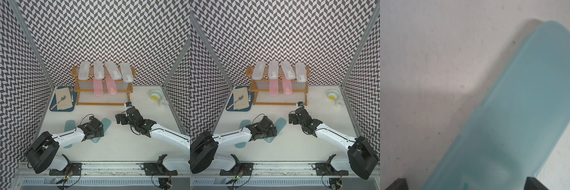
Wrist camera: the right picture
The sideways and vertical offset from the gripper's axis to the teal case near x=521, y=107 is 6 cm right and 4 cm up.
